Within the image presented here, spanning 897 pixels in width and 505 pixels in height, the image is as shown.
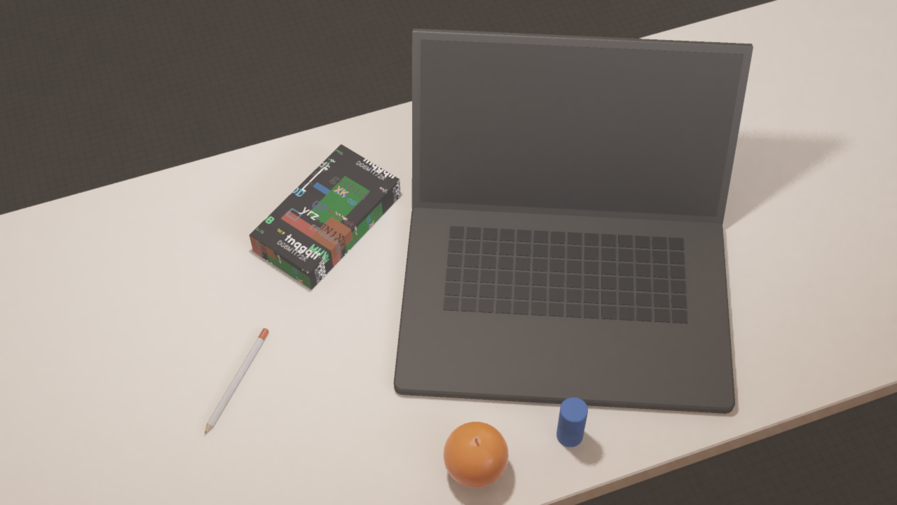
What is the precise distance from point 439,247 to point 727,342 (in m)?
0.33

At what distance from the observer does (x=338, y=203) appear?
4.492 feet

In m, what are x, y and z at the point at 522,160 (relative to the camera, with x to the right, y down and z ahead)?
(0.082, -0.102, 1.349)

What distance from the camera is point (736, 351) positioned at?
4.262ft

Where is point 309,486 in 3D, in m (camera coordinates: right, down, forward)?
(-0.139, 0.234, 1.216)

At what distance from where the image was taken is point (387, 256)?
4.496 feet

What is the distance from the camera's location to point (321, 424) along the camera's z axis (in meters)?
1.25

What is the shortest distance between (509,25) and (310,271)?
1.34 meters

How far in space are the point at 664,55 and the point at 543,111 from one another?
0.14 metres

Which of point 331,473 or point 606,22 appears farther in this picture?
point 606,22

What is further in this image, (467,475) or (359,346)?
(359,346)

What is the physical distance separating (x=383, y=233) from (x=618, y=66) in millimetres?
326

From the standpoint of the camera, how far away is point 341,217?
1.36 metres

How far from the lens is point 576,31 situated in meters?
2.52

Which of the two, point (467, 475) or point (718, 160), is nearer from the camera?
point (467, 475)

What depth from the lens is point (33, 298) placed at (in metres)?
1.34

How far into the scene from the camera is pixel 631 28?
8.293 feet
